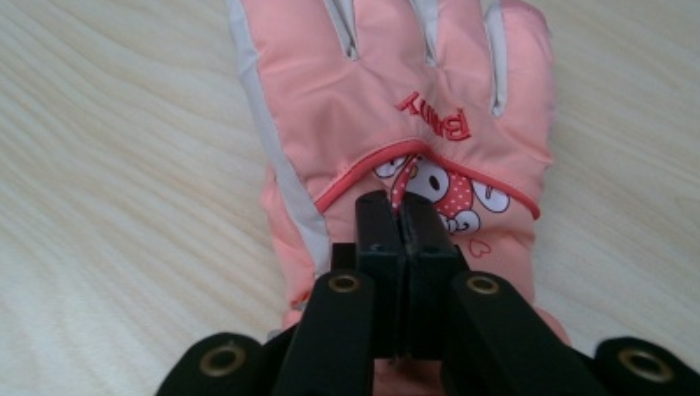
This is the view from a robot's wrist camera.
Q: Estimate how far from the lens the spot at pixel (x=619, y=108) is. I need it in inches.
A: The camera is 6.6 in from the spot at pixel (x=619, y=108).
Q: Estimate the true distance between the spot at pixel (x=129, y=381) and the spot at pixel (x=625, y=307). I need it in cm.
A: About 18.1 cm, straight-line.
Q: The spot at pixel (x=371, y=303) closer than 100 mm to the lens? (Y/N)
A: Y
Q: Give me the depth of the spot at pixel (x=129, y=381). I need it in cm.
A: Around 13.5 cm.
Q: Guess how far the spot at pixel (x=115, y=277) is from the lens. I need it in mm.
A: About 146 mm from the camera.
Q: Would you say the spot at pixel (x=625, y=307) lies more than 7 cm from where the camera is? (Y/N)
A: Y
